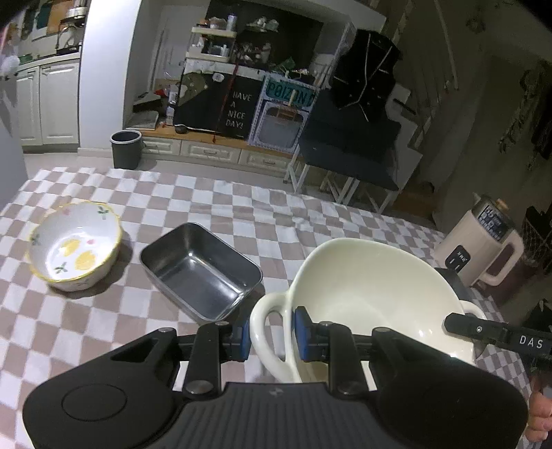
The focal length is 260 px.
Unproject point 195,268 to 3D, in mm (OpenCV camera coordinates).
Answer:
(-113, 23, 352)

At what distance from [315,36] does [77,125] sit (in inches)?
84.93

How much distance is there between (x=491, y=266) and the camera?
49.3 cm

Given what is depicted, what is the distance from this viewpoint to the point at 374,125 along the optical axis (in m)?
1.796

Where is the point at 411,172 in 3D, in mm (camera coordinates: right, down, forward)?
(1348, -795, 2225)

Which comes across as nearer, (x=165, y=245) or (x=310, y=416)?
(x=310, y=416)

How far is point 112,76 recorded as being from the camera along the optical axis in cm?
127.5

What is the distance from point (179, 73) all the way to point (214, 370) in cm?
247.4

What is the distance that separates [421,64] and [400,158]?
938mm

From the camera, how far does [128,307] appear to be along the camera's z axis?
27.7cm

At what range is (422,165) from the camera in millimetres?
2368

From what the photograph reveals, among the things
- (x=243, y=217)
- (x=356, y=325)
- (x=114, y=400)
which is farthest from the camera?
(x=243, y=217)

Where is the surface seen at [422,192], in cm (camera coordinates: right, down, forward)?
(172.9, -69.8, 263.5)

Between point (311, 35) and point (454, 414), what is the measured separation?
245.8 centimetres

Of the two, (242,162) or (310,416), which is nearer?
(310,416)

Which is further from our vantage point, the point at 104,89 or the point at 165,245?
the point at 104,89

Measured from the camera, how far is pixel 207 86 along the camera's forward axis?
5.203 feet

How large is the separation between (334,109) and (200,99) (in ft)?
3.366

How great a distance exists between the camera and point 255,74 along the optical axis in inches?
61.02

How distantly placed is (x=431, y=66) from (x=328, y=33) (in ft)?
3.015

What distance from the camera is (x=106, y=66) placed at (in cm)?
119.8

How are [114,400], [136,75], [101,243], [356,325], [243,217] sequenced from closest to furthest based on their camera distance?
1. [114,400]
2. [356,325]
3. [101,243]
4. [243,217]
5. [136,75]

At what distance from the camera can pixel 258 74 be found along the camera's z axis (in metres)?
1.546
